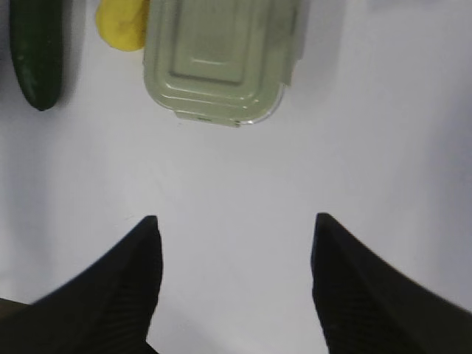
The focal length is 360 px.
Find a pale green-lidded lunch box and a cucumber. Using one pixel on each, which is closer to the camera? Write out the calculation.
Pale green-lidded lunch box: pixel (220, 57), depth ≈ 24.9 cm
Cucumber: pixel (37, 44), depth ≈ 31.2 cm
Compare the depths: 24.9 < 31.2
Answer: pale green-lidded lunch box
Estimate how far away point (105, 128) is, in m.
0.339
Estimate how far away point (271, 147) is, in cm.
30.2
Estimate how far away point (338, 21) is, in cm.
28.1
